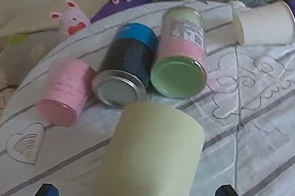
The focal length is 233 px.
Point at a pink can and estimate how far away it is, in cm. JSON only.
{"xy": [65, 91], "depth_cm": 25.5}
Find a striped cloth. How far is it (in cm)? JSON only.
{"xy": [271, 155], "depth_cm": 20.2}
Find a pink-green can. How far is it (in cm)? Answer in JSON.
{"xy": [181, 58], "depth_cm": 23.6}
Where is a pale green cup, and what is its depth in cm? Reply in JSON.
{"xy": [145, 176], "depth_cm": 15.5}
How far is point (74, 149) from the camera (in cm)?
25.7
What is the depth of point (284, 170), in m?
0.188
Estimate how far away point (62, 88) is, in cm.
25.5
